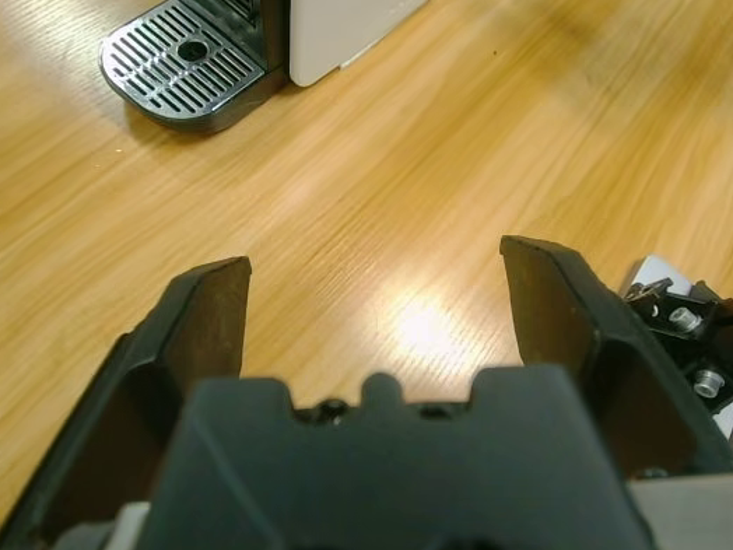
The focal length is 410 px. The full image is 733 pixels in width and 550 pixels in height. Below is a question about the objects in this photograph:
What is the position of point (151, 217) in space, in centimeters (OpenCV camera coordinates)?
(-12.9, -3.4, 25.3)

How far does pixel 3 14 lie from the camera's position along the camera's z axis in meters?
0.28

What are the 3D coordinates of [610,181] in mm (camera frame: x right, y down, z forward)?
(201, -77, 342)

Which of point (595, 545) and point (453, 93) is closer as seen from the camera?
point (595, 545)

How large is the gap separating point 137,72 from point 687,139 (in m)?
0.45

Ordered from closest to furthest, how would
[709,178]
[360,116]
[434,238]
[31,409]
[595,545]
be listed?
1. [595,545]
2. [31,409]
3. [434,238]
4. [360,116]
5. [709,178]

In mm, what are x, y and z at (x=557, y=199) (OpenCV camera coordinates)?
(148, -59, 324)

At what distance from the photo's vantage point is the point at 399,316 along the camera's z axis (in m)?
0.26

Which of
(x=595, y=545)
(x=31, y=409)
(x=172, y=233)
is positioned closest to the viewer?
(x=595, y=545)

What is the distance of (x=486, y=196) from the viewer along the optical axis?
31.1 cm

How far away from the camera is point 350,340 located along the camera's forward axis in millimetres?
252

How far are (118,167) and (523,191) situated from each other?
280 millimetres

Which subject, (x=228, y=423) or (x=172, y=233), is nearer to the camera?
(x=228, y=423)

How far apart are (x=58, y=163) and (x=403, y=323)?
23.2 cm

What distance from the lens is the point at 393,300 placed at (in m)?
0.27

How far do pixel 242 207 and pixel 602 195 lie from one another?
0.913 ft

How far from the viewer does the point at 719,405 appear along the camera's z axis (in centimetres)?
24.6

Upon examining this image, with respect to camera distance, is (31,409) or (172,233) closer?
(31,409)

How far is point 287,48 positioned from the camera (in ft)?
0.89

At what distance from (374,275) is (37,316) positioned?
0.619 feet

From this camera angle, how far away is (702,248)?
339mm

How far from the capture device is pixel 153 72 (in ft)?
0.85

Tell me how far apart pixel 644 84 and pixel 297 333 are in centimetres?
40.0
